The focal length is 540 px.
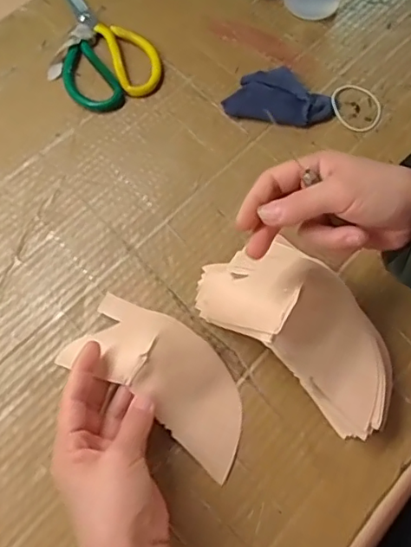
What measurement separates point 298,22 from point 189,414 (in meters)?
0.430

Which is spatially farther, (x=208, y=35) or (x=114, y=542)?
(x=208, y=35)

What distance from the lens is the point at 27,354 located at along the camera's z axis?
18.72 inches

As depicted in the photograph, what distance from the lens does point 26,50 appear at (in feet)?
1.900

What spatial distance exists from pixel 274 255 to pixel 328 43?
0.280 meters

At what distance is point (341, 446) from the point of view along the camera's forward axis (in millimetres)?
439

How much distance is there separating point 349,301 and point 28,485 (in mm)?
279

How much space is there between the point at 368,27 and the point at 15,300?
0.470 m

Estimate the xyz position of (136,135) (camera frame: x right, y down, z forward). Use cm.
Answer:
(-7.0, -14.2, 53.8)

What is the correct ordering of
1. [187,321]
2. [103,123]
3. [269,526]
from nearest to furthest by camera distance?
[269,526] → [187,321] → [103,123]

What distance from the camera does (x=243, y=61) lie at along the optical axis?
0.555 m

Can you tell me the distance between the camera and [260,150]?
52.2 cm

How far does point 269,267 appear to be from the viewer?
43.7 centimetres

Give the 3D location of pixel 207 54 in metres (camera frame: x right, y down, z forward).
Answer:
(0.002, -0.242, 0.563)

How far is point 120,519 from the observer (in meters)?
0.362

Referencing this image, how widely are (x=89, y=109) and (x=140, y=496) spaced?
1.195ft

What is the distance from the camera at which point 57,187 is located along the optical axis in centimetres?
52.2

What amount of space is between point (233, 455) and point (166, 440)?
0.053 metres

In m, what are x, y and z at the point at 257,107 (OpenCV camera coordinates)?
(0.052, -0.169, 0.523)

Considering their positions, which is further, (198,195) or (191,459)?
(198,195)

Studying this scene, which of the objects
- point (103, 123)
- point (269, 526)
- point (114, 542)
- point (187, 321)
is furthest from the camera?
point (103, 123)

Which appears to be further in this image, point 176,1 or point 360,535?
point 176,1

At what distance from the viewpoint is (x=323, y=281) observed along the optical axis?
419 millimetres
